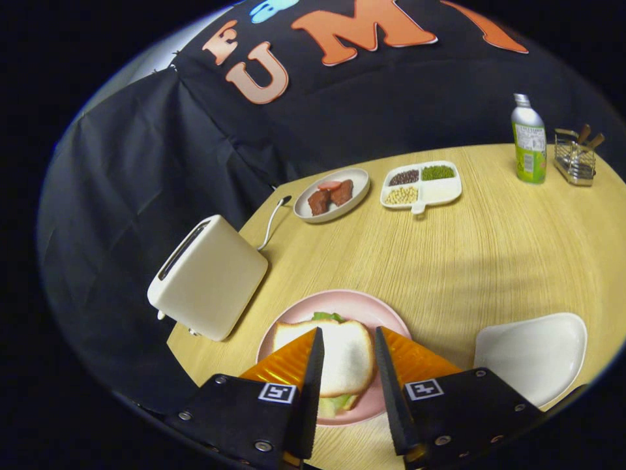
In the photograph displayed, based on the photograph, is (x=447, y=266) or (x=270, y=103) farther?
(x=270, y=103)

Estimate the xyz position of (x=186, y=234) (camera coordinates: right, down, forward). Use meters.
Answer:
(-0.621, -0.009, 0.918)

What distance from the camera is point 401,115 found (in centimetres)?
51.1

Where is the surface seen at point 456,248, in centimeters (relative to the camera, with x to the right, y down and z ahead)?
(19.8, 2.0, 24.9)

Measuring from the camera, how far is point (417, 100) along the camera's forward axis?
43.7 centimetres

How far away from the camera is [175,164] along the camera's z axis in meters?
0.864

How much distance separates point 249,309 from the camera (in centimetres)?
39.3

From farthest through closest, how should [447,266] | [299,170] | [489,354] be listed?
[299,170] > [447,266] > [489,354]

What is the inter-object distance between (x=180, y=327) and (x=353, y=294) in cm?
56.9

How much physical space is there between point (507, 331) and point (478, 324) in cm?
3.9

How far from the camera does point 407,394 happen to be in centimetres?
5.3

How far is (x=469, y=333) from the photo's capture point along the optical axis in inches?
6.31

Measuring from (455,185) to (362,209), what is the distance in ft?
0.652

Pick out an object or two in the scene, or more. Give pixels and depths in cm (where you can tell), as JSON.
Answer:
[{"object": "empty white tray", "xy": [534, 356]}, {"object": "green bottle", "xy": [529, 140]}, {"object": "pink plate", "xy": [351, 303], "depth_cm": 26.2}, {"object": "wooden table", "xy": [478, 261], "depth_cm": 21.5}, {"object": "white toaster", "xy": [207, 277], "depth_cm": 32.6}]

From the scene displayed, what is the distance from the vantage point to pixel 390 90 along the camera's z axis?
454 millimetres

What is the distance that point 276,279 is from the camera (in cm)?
42.1

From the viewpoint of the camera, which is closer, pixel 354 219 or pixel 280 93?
pixel 354 219

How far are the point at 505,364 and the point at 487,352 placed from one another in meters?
0.029
